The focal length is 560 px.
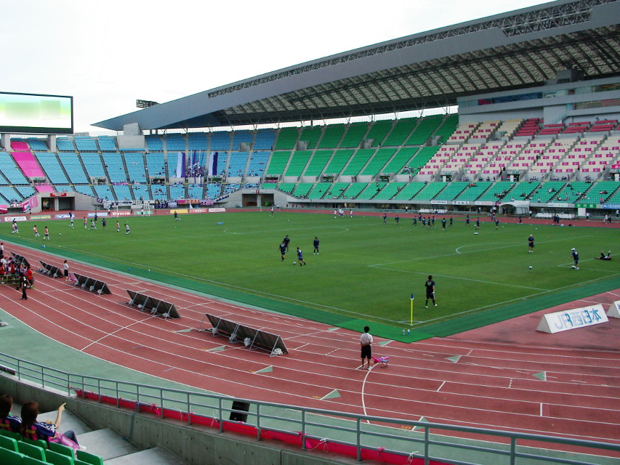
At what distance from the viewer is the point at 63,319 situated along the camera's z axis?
20.4 meters

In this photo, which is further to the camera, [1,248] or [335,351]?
[1,248]

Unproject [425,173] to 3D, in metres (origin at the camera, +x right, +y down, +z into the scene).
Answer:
(16.08, -8.27, 79.71)

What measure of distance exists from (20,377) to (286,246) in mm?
21472

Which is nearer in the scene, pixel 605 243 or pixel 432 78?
pixel 605 243

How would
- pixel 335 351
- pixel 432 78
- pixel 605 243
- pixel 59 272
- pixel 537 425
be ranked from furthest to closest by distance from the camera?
pixel 432 78 → pixel 605 243 → pixel 59 272 → pixel 335 351 → pixel 537 425

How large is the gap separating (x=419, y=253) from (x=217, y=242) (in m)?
15.6

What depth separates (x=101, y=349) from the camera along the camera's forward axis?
16825 mm

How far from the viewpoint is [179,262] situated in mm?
32895

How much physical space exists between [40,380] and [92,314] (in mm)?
8407

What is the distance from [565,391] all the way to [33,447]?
11.5m

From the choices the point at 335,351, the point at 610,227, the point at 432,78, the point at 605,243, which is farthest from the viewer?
the point at 432,78

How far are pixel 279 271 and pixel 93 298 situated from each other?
991cm

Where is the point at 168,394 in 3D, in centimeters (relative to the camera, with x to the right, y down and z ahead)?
(-332, 382, 1303)

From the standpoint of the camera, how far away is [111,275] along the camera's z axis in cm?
2891

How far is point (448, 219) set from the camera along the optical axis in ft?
205

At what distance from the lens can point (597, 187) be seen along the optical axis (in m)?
62.9

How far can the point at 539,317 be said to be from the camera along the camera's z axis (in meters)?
20.5

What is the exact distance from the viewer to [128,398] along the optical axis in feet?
40.6

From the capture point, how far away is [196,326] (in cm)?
1949

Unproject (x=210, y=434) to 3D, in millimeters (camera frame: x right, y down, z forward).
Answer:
(-1457, 2948, 8136)

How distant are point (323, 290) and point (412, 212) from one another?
5122 cm

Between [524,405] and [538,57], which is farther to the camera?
[538,57]
